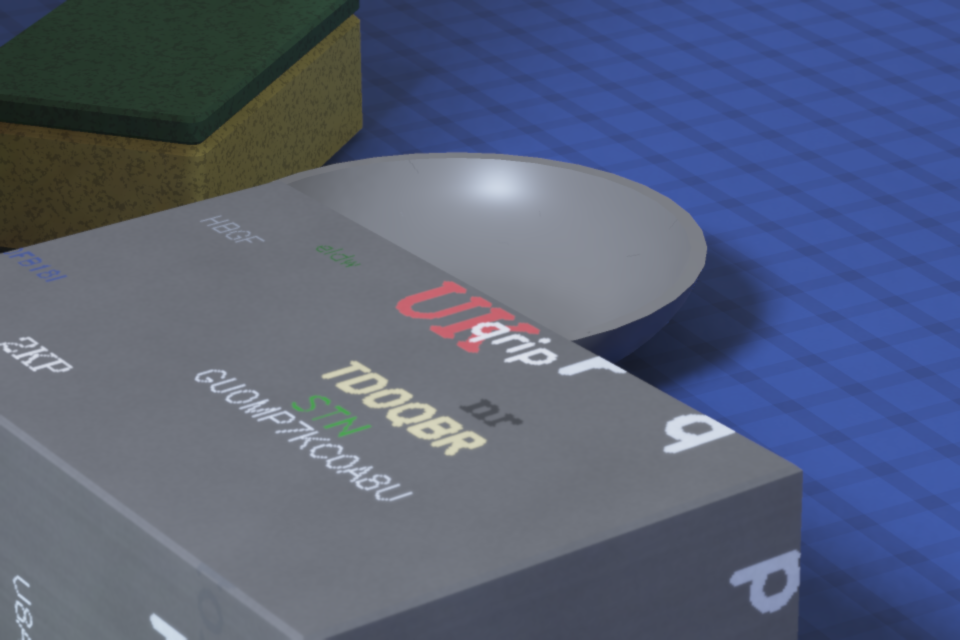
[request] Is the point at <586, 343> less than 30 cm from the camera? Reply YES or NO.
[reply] NO
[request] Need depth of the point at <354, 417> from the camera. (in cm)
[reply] 45.8 cm
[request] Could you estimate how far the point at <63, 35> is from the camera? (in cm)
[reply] 69.5 cm
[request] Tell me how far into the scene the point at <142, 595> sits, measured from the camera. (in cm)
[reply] 43.6 cm
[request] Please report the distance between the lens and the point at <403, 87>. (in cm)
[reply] 76.4 cm
